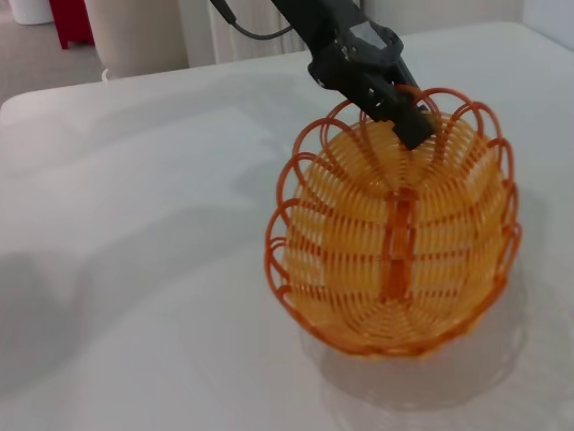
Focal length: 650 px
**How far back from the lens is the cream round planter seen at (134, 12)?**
1523 mm

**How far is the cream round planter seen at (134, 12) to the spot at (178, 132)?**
1066 mm

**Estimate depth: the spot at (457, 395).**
303 mm

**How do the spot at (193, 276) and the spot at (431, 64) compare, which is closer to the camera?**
the spot at (193, 276)

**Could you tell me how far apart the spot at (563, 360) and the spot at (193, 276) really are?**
210 mm

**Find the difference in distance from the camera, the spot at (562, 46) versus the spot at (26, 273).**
244 mm

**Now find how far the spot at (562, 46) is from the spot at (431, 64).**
139 mm

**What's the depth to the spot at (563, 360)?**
314 mm

